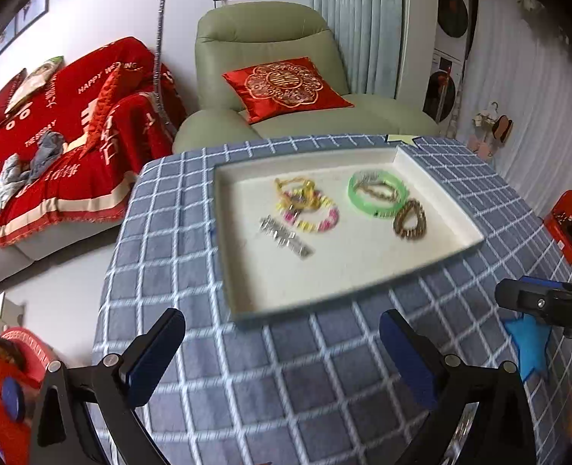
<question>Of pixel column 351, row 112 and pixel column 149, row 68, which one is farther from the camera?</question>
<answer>Pixel column 149, row 68.</answer>
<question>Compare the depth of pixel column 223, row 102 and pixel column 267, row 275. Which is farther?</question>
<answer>Pixel column 223, row 102.</answer>
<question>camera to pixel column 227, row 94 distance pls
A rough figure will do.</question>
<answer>91 cm.</answer>
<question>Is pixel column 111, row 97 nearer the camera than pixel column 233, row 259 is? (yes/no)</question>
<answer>No.</answer>
